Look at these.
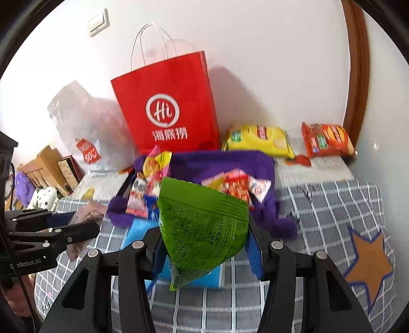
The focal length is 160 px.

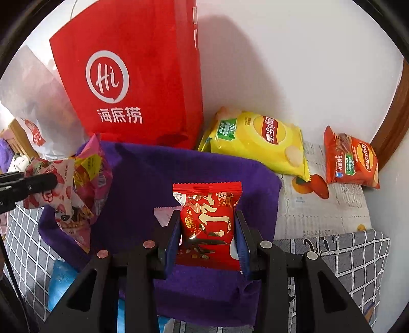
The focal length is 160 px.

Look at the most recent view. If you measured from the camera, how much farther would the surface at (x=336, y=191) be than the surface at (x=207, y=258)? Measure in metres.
0.131 metres, approximately.
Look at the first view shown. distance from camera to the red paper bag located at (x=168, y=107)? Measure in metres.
Around 0.328 metres.
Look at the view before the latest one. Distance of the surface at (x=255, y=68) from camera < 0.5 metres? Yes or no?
yes
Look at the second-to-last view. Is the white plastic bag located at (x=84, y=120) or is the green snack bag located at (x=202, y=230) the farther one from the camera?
Looks like the white plastic bag.
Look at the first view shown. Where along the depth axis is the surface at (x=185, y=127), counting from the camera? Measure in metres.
About 0.359 metres from the camera.
